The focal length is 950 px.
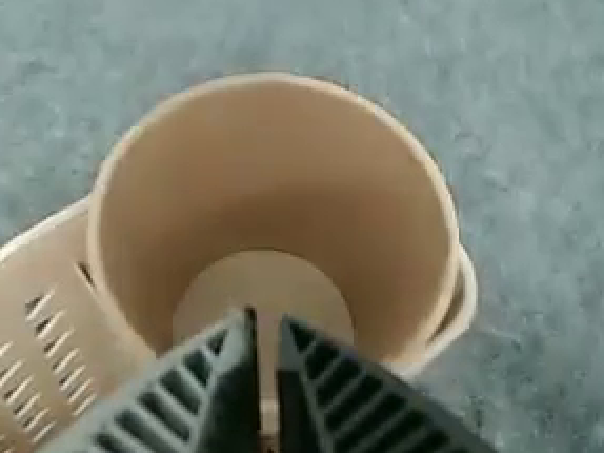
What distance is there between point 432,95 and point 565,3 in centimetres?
9.7

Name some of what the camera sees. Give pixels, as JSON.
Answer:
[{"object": "paper cup", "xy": [318, 175]}]

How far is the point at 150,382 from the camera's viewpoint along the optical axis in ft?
0.383

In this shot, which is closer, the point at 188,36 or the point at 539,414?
the point at 539,414

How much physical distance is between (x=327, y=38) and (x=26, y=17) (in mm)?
152

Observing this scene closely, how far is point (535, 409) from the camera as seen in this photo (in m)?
0.399

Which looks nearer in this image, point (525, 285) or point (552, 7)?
point (525, 285)

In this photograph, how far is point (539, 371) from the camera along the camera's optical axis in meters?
0.406

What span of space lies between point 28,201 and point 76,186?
0.073 ft

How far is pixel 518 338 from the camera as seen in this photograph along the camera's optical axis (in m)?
0.413

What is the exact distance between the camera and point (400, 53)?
48.7 cm

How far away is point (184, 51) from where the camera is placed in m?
0.483

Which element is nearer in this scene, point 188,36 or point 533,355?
point 533,355

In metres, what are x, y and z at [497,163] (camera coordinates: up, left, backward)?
(0.031, -0.095, -0.456)

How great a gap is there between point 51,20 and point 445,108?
8.01 inches

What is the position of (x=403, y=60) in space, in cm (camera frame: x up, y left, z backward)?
(8.5, -5.2, -48.5)

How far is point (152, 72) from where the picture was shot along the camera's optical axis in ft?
1.563

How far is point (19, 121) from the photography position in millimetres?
460
